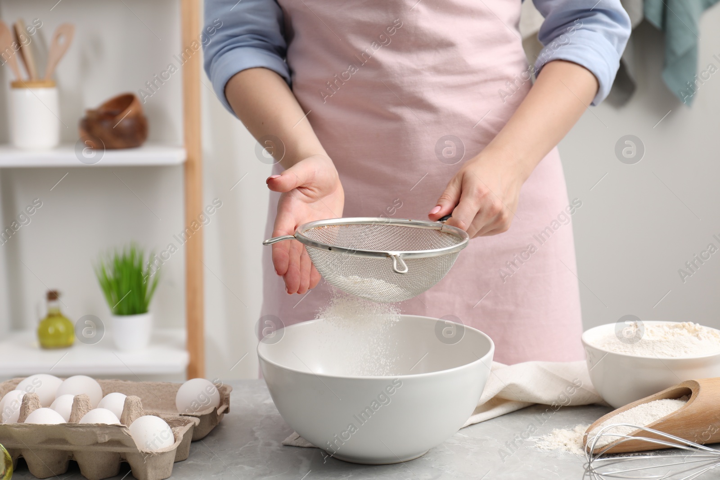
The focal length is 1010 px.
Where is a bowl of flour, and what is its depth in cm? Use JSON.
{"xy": [374, 381], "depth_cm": 102.0}
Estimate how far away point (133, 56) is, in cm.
202.9
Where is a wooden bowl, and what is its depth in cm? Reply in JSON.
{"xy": [115, 123], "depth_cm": 190.0}
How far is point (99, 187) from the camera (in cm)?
207.2
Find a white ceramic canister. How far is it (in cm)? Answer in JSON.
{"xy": [34, 114], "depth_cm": 191.1}
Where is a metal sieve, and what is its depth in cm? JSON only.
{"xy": [381, 255], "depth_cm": 111.5}
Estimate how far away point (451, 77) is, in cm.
137.8
